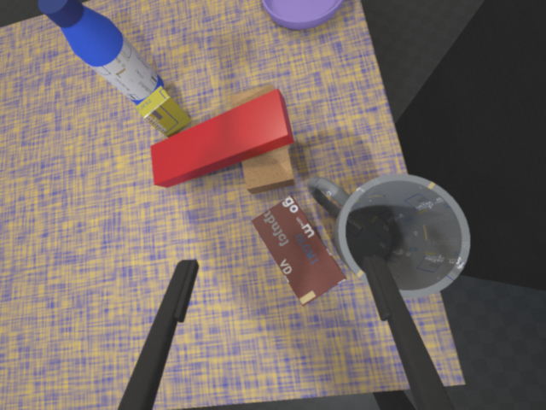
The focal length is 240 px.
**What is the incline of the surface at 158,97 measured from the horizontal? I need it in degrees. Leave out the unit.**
0

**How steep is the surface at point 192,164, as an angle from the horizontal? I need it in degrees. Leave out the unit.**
14

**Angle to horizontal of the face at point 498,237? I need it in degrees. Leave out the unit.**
90

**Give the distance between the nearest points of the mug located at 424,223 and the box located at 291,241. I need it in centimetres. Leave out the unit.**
0.5

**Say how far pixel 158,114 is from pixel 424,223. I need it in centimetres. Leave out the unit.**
27.7

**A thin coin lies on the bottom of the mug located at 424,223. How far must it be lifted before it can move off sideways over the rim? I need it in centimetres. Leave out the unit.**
9.9

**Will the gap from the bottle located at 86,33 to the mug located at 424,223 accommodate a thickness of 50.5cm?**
nope

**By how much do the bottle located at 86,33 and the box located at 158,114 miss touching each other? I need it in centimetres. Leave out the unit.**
3.8

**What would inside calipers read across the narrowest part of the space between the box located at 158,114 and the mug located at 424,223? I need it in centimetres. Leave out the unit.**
17.4

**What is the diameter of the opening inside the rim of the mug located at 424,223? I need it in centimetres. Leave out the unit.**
6.8

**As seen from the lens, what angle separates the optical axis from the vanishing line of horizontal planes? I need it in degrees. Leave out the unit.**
77

